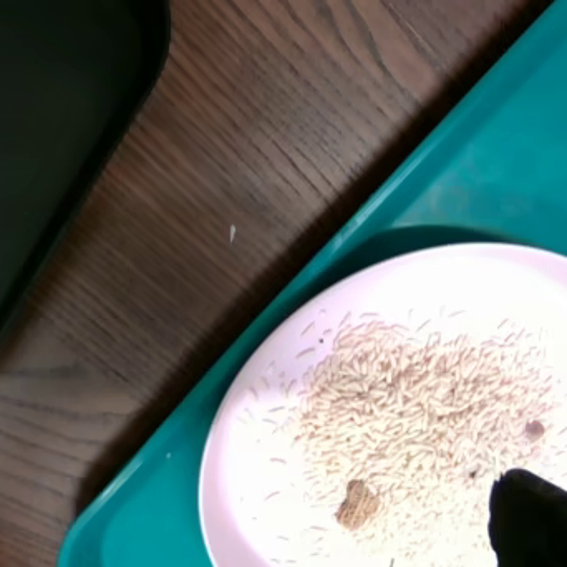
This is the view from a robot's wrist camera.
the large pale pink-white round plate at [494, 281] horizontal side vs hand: right
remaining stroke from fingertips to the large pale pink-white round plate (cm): 10.2
